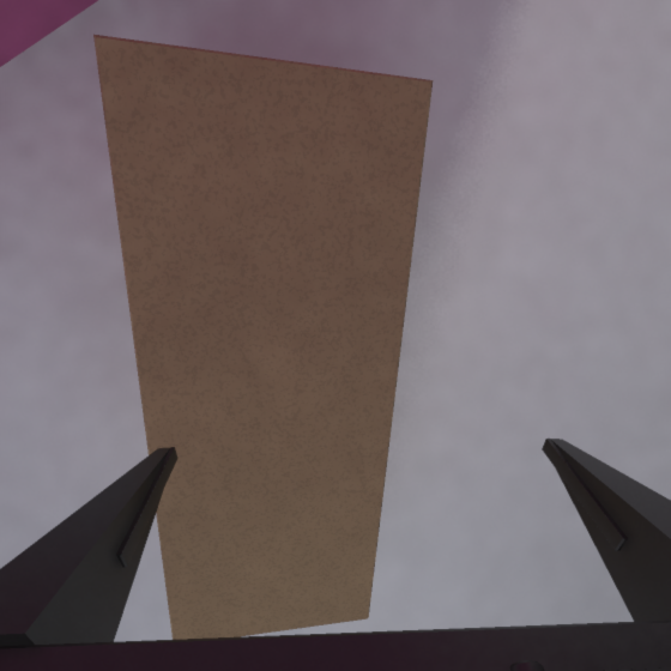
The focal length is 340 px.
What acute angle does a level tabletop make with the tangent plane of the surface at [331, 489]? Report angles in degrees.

about 0 degrees

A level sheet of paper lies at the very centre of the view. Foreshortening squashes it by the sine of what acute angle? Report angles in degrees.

about 70 degrees

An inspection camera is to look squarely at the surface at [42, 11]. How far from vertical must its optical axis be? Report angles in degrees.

about 90 degrees

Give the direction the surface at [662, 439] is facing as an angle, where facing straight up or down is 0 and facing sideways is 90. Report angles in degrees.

about 0 degrees

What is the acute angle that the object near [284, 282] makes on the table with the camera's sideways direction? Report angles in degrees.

about 87 degrees

